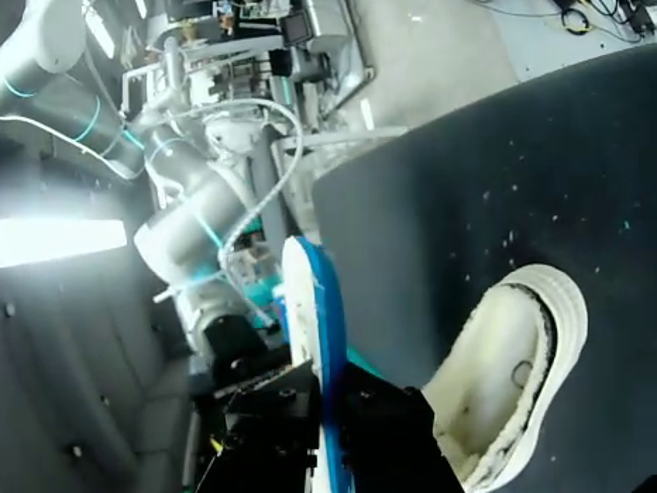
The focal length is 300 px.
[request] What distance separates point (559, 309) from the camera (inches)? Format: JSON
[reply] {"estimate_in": 5.2}
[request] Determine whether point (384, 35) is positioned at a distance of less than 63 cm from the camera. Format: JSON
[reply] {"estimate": false}
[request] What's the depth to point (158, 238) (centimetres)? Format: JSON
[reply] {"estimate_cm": 33.0}
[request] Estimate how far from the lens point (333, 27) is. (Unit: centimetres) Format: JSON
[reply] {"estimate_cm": 145.5}
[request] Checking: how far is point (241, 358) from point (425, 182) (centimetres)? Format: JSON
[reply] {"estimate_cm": 26.2}
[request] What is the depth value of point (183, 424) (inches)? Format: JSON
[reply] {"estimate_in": 144.0}
